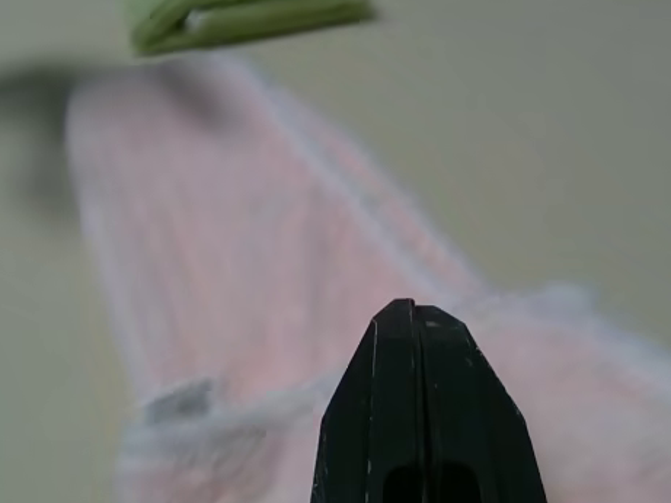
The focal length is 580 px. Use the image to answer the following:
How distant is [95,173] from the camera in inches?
11.45

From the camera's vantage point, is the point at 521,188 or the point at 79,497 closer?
the point at 79,497

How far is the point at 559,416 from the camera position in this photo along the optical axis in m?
0.17

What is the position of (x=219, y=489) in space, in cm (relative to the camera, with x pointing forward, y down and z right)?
(14.1, 5.9, -2.9)

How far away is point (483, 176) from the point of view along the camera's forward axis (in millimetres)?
283

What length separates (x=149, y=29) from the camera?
41.0cm

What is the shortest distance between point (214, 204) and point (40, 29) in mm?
309

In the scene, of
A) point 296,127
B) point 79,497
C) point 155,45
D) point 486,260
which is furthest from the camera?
point 155,45

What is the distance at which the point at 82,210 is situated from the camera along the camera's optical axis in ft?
0.88

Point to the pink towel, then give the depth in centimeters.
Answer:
(214,218), 25.0 centimeters

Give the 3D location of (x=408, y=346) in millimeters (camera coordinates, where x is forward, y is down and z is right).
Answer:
(102, 17, 13)

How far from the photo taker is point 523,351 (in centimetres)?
19.3

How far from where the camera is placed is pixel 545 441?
0.541 feet

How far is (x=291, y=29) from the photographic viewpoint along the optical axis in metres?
0.45

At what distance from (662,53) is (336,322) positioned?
0.34m

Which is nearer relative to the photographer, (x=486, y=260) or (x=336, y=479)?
(x=336, y=479)

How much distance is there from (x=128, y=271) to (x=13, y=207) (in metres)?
0.09

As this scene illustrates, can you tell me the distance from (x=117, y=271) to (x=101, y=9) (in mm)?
355
